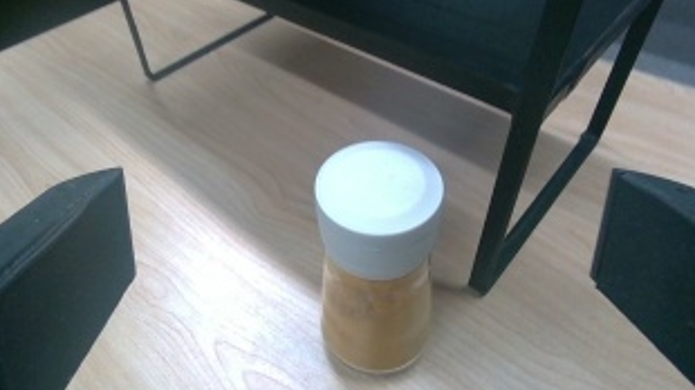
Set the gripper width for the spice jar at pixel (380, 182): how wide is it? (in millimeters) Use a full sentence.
A gripper closing on the spice jar at pixel (380, 182) needs an opening of about 51 millimeters.
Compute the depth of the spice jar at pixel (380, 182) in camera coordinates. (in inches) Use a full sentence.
Measured from the camera, the spice jar at pixel (380, 182) is 9.4 inches away.
